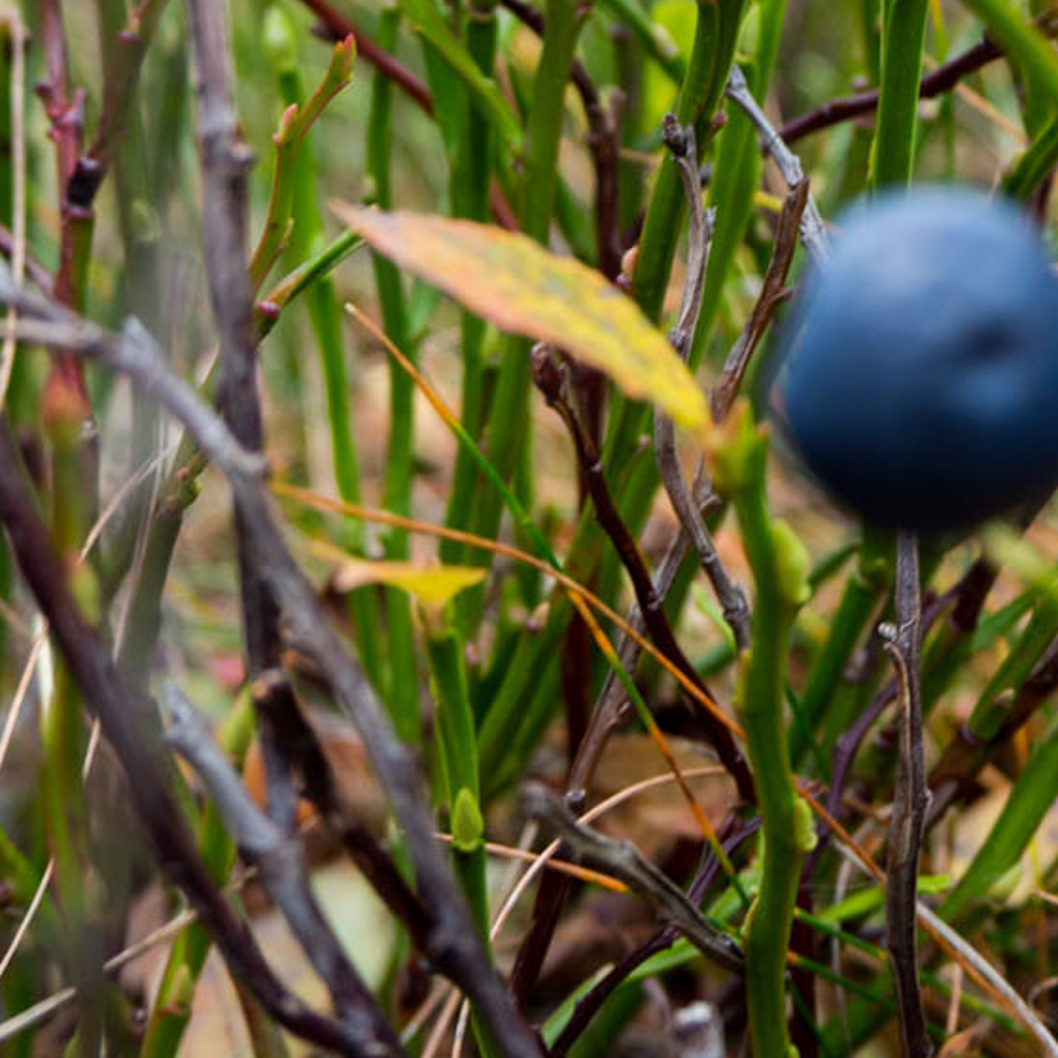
<question>How far away does the yellow leaf at pixel 540,301 sit from the point where this was shot? Report lengths in cm. Number only.</question>
<answer>7.9</answer>
<question>How much distance separates the camera from the blueberry at pixel 939,362? Report lengths in cm. Number only.</question>
<answer>6.9</answer>
